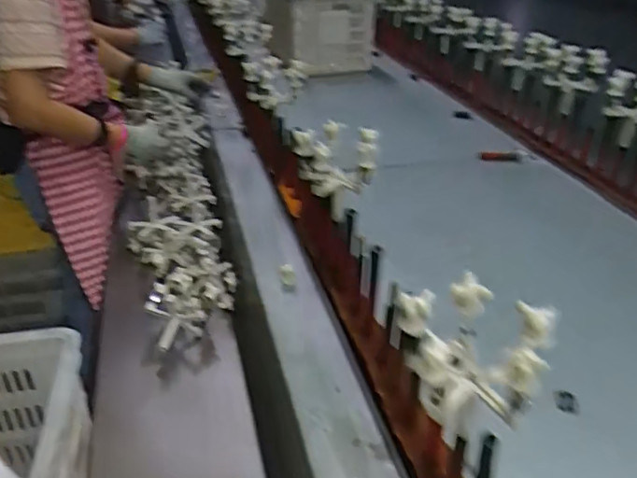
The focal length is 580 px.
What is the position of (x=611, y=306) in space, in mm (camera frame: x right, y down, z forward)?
(652, 151, 1301)

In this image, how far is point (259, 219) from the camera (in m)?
1.211

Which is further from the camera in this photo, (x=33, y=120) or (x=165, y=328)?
(x=33, y=120)

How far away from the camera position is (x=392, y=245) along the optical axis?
131.9 cm

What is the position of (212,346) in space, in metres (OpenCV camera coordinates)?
(-0.195, 0.199, 1.074)

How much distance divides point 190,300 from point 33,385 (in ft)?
1.032

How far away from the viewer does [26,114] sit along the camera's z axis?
1.213 metres

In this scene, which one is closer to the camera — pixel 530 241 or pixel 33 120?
pixel 33 120

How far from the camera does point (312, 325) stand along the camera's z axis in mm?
861

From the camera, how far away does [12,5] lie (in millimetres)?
1099

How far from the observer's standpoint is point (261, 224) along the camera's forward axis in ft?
3.936

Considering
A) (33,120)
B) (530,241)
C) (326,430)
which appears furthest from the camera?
(530,241)

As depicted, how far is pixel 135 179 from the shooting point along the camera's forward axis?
1539mm

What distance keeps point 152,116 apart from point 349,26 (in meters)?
0.671

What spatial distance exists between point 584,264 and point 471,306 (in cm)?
92.5

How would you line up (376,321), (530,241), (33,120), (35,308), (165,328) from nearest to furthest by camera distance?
(376,321) < (165,328) < (33,120) < (530,241) < (35,308)

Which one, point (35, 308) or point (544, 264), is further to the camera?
point (35, 308)

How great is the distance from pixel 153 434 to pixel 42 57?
76.5 cm

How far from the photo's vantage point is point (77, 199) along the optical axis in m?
1.315

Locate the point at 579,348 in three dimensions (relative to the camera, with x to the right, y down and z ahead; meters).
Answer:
(0.602, 0.253, 1.347)

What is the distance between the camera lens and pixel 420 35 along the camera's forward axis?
65.20 inches

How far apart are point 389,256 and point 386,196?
0.145m

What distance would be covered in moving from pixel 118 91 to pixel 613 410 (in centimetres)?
151.4
